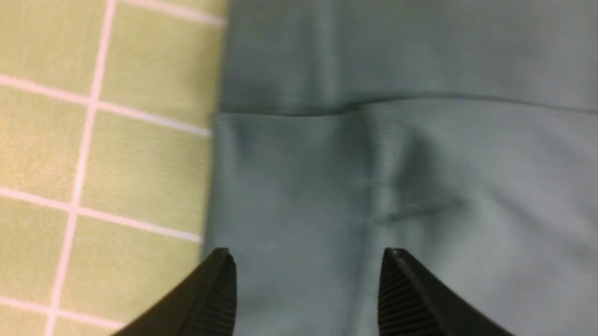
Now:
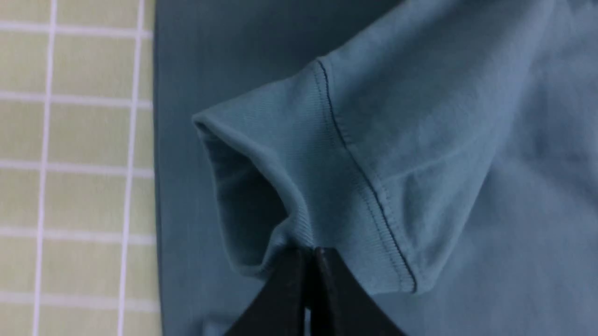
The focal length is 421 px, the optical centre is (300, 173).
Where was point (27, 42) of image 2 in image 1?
out of view
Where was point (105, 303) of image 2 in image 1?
out of view
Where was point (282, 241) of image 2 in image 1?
moved
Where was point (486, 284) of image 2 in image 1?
out of view
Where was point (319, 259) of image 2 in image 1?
on the gripper
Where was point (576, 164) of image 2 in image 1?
out of view
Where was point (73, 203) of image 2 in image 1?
out of view
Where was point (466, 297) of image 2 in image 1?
out of view
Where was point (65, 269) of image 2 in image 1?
out of view
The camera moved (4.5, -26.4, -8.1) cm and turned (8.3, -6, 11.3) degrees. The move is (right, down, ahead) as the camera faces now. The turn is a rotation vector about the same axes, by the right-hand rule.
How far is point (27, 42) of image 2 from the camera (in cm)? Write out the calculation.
In image 1: out of view, so can't triangulate
Estimated depth: about 23.2 cm
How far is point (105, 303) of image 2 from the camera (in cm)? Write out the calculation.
In image 1: out of view, so can't triangulate
Estimated depth: about 23.6 cm
